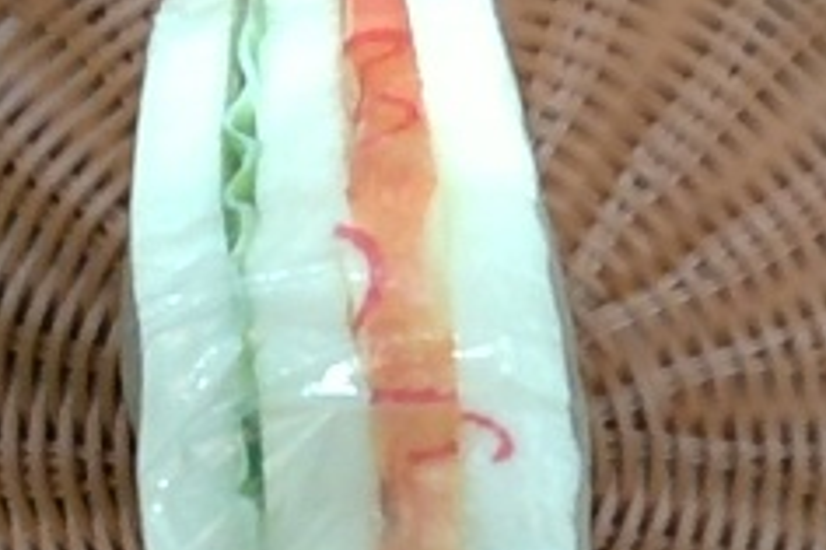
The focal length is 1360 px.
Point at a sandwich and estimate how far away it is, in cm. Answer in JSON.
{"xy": [362, 481], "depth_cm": 14.2}
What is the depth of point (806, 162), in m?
0.233
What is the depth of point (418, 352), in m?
0.146
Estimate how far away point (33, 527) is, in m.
0.241
